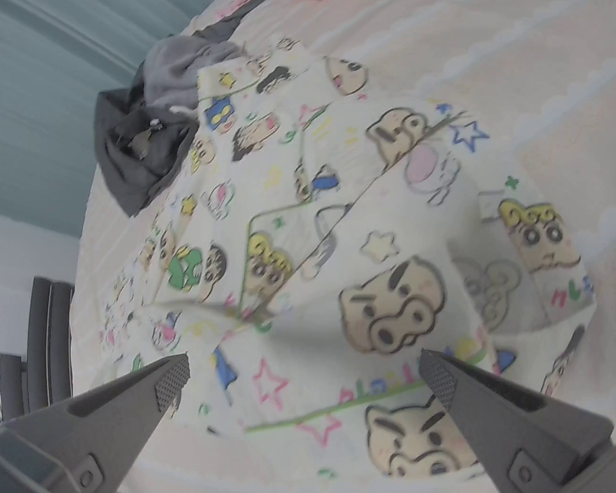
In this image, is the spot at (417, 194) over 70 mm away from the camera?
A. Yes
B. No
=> A
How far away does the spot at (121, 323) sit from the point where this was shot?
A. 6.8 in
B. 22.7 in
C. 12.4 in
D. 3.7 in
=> C
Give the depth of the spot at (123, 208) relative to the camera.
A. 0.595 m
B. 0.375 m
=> B
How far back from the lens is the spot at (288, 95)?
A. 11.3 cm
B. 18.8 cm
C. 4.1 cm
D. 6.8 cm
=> B
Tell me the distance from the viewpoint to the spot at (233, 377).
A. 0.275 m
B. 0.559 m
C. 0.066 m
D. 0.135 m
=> D
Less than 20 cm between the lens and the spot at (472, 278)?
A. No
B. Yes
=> B
